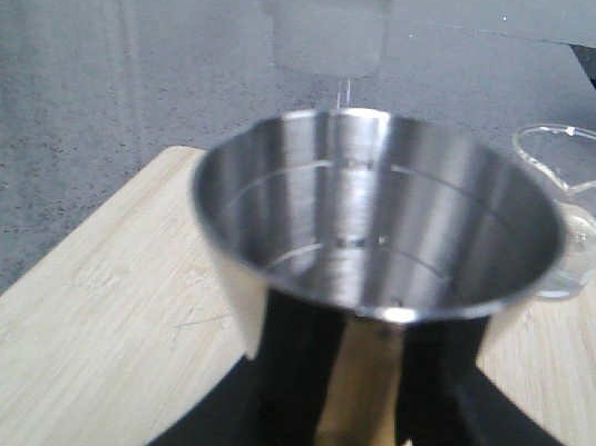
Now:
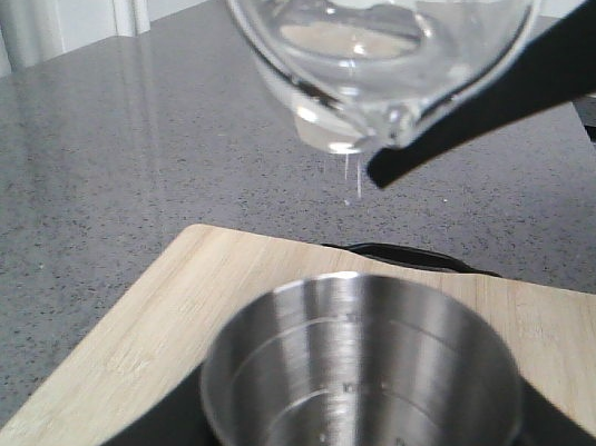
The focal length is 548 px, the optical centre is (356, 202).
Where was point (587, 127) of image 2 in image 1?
[592, 80]
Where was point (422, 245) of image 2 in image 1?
hidden
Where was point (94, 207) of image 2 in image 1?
[66, 131]
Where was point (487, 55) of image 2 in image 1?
moved
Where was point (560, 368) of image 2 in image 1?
[572, 292]
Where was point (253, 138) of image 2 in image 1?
[240, 72]
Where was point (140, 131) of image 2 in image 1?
[119, 62]
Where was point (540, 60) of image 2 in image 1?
moved
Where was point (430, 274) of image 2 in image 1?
hidden
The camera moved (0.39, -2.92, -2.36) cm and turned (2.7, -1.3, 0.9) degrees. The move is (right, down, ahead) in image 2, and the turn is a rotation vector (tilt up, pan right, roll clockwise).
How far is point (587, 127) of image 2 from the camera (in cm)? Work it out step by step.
Match in image 1: (592, 80)
Lens distortion: small
Without the rotation = (592, 80) rotated by (-2.7, 1.3, -0.9) degrees = (603, 102)
Shift in y = 102 - 127 = -25 px
Pixels from centre = 102 - 202 = -100 px
Depth = (focal length * move down - pixels from centre * move ahead) / shift = (548 * (-2.92) - (-100) * (-2.36)) / (-25) = (-1600.16 - 236) / (-25) = -1836.16 / (-25) = 73.4 cm
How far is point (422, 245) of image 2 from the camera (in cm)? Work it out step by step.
Match in image 1: hidden, so can't triangulate
Depth by eye ~ 37.3 cm
